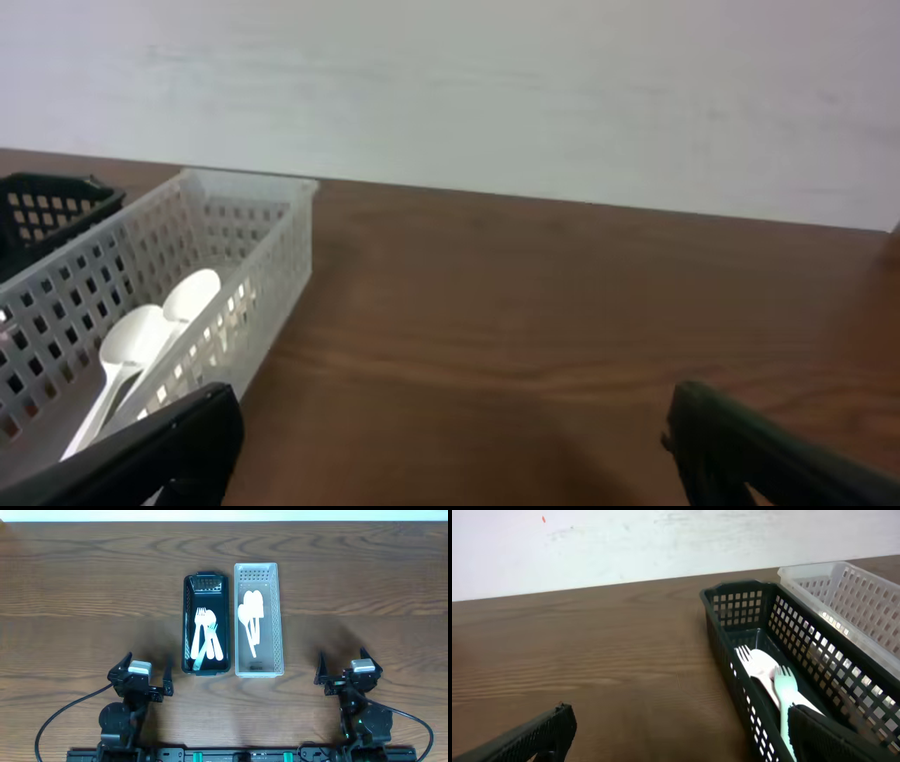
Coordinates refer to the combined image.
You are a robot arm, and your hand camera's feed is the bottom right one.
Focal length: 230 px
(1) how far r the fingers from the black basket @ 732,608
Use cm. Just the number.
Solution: 30.3
